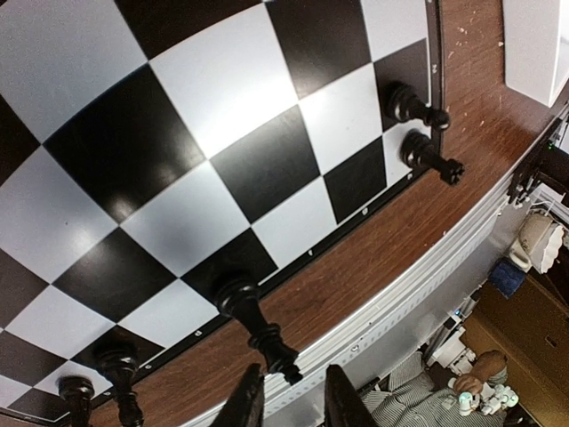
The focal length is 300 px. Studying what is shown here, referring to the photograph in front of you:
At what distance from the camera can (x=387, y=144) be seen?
118 mm

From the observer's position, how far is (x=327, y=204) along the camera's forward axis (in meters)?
0.119

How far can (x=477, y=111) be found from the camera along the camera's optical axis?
0.179 meters

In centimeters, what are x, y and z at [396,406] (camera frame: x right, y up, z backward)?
(34.6, -61.1, -82.3)

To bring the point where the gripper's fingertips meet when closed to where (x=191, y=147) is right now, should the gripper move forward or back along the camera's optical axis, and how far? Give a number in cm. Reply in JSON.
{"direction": "back", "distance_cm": 1.8}

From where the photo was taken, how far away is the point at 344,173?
0.114 metres

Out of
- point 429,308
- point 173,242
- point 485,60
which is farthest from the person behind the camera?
point 429,308

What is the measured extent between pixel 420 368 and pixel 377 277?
0.883 metres

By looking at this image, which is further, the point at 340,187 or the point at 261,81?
the point at 340,187

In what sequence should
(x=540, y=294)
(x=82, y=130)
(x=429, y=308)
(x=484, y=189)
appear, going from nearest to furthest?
(x=82, y=130)
(x=484, y=189)
(x=429, y=308)
(x=540, y=294)

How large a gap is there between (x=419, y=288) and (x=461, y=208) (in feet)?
0.349

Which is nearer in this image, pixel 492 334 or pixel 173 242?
pixel 173 242

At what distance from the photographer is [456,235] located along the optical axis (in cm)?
30.4

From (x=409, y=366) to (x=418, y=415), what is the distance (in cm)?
18.2

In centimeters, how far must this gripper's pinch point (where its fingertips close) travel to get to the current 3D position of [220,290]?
4.3

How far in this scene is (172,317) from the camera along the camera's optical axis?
0.109 meters

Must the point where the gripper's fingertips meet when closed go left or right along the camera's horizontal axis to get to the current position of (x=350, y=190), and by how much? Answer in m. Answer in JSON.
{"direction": "right", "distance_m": 0.023}

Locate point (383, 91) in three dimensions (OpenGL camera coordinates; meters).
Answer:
(0.034, 0.048, -0.100)

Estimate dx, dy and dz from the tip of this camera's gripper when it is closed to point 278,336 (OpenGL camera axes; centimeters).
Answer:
(-0.6, 1.4, -0.5)

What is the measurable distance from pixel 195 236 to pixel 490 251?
0.578 metres

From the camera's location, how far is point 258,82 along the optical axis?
7.4 cm

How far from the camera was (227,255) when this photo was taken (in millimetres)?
105

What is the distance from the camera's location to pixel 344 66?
0.278 feet

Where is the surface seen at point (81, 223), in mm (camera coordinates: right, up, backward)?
(-57, 0, -68)

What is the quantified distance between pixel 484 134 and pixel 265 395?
318mm

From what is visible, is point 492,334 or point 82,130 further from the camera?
point 492,334

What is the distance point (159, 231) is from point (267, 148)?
4.1cm
